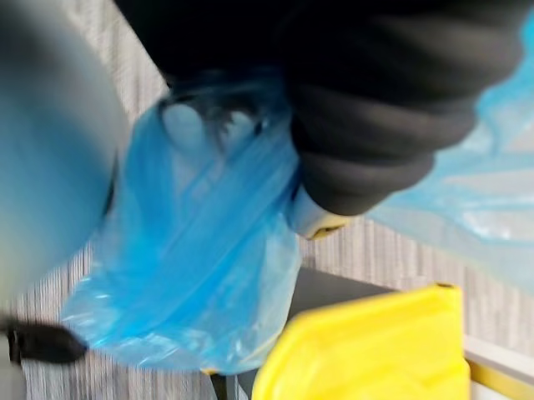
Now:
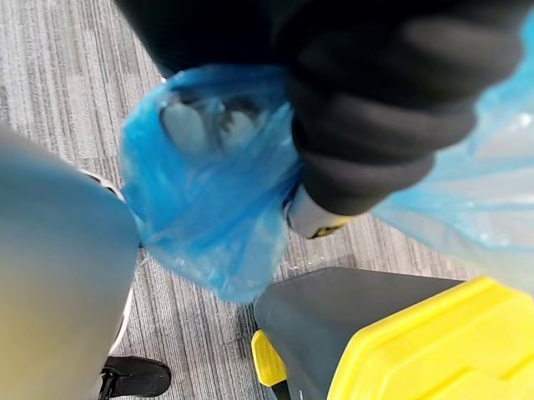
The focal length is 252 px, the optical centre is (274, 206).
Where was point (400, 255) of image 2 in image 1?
[356, 271]
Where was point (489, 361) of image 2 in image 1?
[414, 365]
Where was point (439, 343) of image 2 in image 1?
[370, 339]
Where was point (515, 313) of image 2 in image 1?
[444, 326]
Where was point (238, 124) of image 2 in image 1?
moved
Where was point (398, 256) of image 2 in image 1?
[354, 272]
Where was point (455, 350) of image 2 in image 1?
[384, 348]
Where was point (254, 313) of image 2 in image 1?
hidden
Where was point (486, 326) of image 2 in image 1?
[415, 332]
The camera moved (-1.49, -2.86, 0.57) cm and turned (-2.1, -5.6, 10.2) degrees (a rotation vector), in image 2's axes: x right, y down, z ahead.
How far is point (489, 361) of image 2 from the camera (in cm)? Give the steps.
In image 1: (414, 365)
Lens distortion: small
Without the rotation = (414, 365) rotated by (2.1, 5.6, -10.2) degrees = (472, 332)
Disparity in y = 332 - 361 = -29 px
Pixels from centre = 332 - 206 = 126 px
Depth = (focal length × move down - pixels from centre × move ahead) / disparity = (252 × (-2.86) - 126 × 0.57) / (-29) = (-720.72 - 71.82) / (-29) = -792.54 / (-29) = 27.3 cm
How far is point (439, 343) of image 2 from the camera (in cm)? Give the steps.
In image 1: (370, 339)
Lens distortion: small
Without the rotation = (370, 339) rotated by (2.1, 5.6, -10.2) degrees = (420, 312)
Disparity in y = 312 - 343 = -31 px
Pixels from centre = 312 - 206 = 106 px
Depth = (focal length × move down - pixels from centre × move ahead) / disparity = (252 × (-2.86) - 106 × 0.57) / (-31) = (-720.72 - 60.42) / (-31) = -781.14 / (-31) = 25.2 cm
